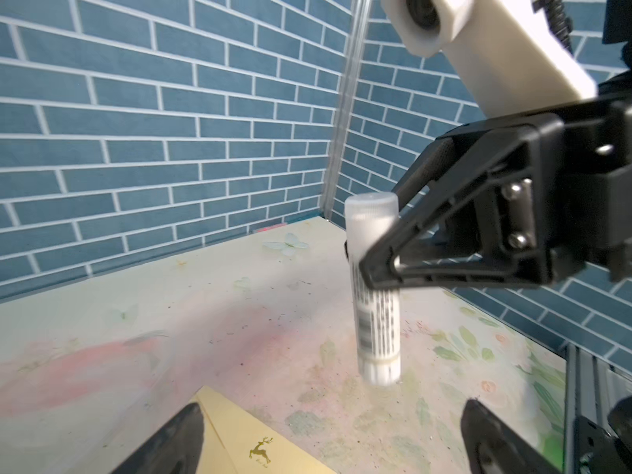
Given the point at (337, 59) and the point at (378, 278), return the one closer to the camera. The point at (378, 278)
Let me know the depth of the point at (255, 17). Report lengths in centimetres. 55.0 cm
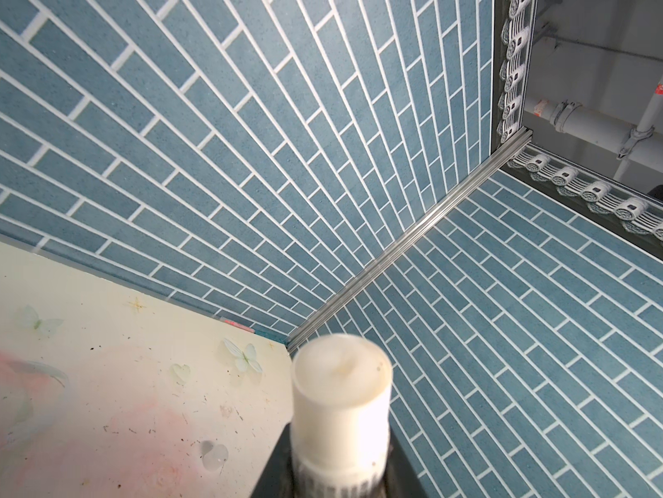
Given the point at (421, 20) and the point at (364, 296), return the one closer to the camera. The point at (421, 20)
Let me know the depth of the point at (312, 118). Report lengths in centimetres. 52.4 cm
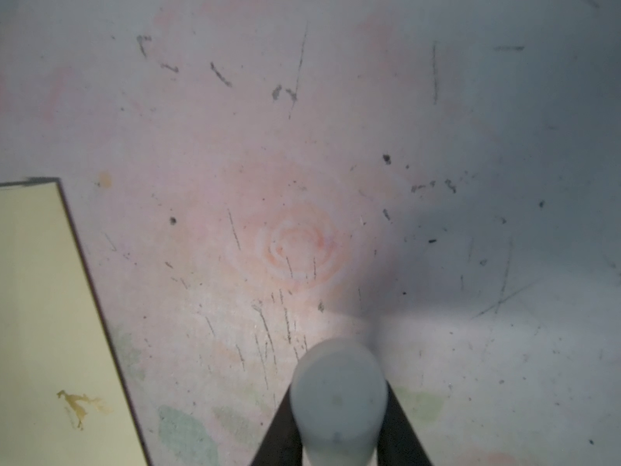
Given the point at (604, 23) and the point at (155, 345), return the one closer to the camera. The point at (604, 23)
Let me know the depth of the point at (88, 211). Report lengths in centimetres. 13.0 cm
